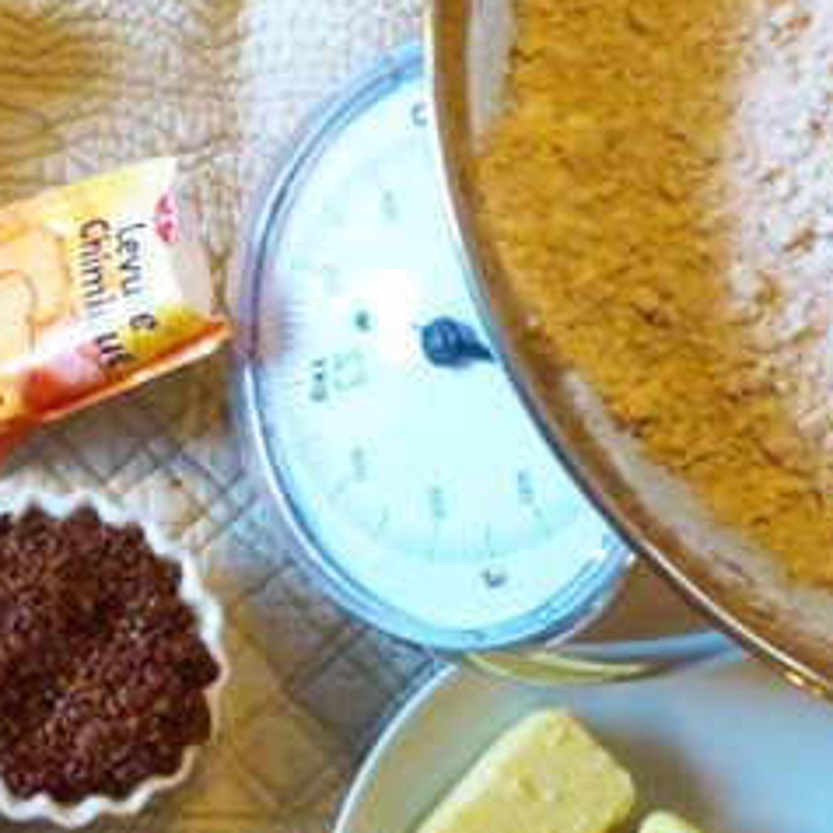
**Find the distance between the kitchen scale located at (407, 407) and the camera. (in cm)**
The kitchen scale located at (407, 407) has a depth from the camera of 82.6 centimeters.

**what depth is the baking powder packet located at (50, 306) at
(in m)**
Looking through the camera, the baking powder packet located at (50, 306) is about 0.845 meters away.

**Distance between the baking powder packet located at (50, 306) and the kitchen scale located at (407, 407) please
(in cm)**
distance from the baking powder packet located at (50, 306) to the kitchen scale located at (407, 407) is roughly 9.2 centimeters

